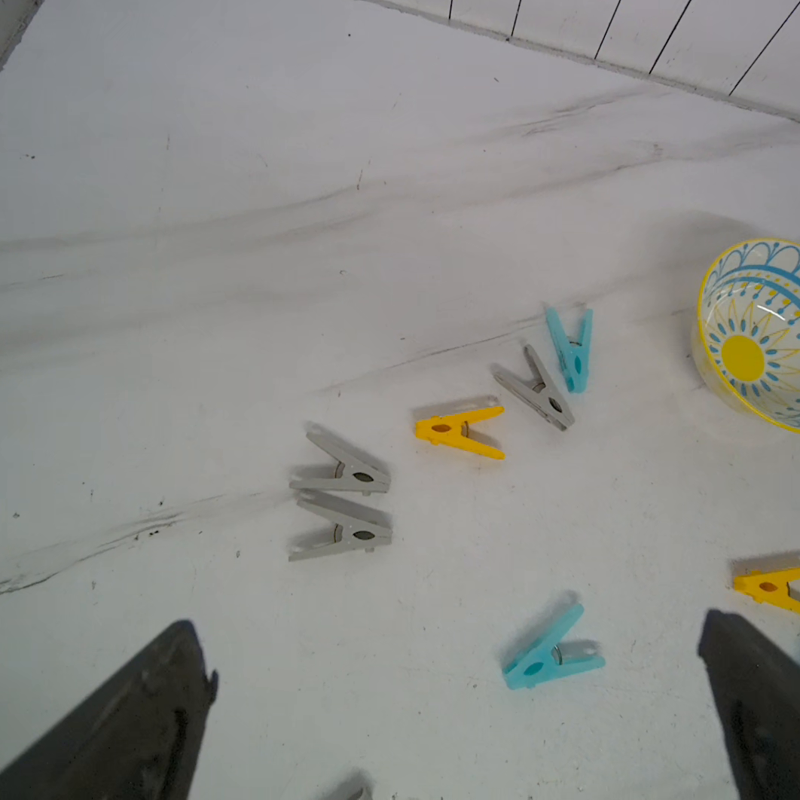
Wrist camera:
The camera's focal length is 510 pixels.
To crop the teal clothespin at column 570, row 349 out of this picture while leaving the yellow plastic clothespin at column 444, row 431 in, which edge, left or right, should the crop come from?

right

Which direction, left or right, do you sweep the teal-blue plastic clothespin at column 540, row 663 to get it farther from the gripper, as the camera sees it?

right

